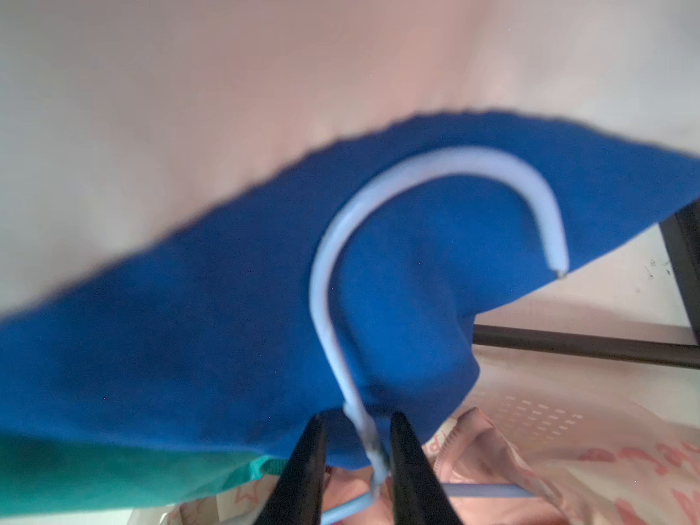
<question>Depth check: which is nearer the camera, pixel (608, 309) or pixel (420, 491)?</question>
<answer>pixel (420, 491)</answer>
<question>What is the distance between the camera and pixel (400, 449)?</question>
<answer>7.4 centimetres</answer>
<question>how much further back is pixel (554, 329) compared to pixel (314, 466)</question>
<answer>22.8 centimetres</answer>
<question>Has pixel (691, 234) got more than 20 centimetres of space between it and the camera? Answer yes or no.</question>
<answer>yes</answer>
